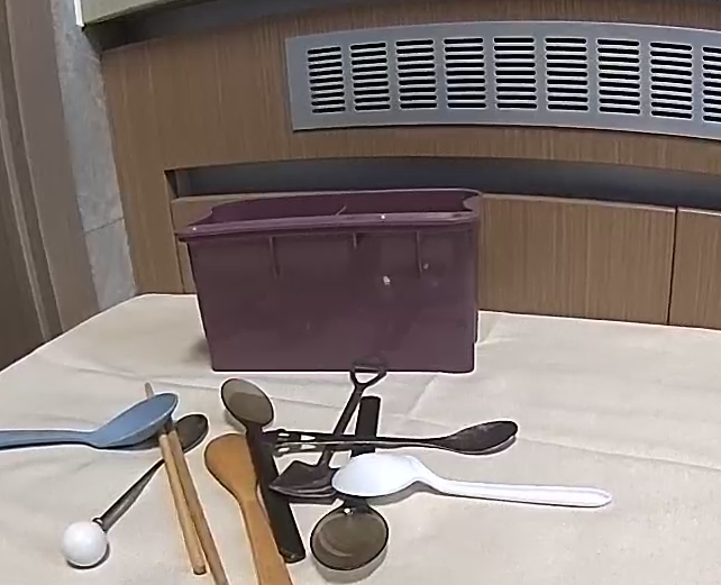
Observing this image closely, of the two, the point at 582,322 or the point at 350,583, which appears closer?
the point at 350,583

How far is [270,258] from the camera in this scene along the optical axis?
42.6 cm

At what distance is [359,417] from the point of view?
1.267ft

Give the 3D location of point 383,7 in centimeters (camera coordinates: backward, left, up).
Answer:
(-50.3, -1.7, 22.2)

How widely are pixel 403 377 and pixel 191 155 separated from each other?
1.017 feet

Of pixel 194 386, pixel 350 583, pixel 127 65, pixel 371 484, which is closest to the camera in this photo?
pixel 350 583

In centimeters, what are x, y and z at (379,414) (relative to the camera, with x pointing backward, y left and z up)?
(-38.8, -1.1, -6.9)

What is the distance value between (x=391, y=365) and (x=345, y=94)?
22.8cm

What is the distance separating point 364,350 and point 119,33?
402mm

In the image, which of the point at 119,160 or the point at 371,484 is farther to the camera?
the point at 119,160

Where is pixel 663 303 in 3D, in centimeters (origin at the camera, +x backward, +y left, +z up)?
(-48.7, -22.6, -0.1)

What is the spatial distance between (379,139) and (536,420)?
268mm

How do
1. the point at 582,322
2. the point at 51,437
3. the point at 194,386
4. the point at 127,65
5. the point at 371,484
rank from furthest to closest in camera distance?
the point at 127,65 > the point at 582,322 > the point at 194,386 > the point at 51,437 > the point at 371,484

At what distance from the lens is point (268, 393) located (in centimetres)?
42.6

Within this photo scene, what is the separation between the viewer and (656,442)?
1.104 feet

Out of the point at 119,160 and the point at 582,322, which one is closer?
the point at 582,322

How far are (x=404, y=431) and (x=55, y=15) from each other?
482 mm

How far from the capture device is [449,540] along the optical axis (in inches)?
10.89

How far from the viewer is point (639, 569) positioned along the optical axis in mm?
246

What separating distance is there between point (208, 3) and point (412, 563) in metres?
0.490

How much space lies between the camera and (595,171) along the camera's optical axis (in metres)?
0.484

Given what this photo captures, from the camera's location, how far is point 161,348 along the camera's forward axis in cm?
51.4

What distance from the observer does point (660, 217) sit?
470mm
